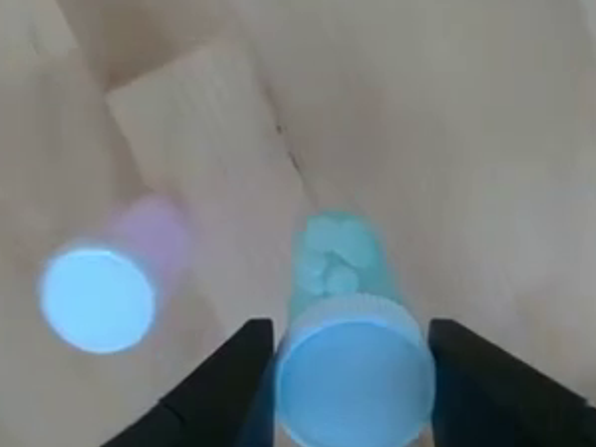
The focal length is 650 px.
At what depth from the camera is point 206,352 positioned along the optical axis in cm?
21.9

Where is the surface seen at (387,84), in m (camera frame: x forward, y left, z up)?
(0.196, -0.027, 0.042)

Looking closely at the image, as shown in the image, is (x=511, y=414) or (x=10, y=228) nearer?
(x=511, y=414)

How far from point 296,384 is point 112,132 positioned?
130 millimetres

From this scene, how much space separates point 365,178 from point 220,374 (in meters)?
0.13

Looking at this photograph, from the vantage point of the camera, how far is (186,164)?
0.20 meters

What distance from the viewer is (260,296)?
0.21 meters

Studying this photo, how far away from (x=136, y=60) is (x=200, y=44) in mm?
20

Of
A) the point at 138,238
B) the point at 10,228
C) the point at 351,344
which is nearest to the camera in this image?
the point at 351,344

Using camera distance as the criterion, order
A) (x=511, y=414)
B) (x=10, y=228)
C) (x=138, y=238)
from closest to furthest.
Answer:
(x=511, y=414)
(x=138, y=238)
(x=10, y=228)

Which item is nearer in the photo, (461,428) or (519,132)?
(461,428)

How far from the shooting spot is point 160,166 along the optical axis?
20.3cm

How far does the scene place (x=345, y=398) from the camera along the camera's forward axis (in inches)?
3.79

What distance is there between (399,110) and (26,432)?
17.3 centimetres

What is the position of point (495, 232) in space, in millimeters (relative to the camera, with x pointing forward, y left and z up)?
(207, -63, -3)

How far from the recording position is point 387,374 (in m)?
0.10

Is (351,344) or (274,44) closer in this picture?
(351,344)

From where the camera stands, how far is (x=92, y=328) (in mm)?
149

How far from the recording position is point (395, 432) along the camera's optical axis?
0.10 meters

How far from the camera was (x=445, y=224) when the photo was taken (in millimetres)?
207

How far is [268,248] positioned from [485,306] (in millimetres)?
75

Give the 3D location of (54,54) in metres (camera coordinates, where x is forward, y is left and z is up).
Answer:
(0.194, 0.074, 0.051)

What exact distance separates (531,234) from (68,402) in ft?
0.55
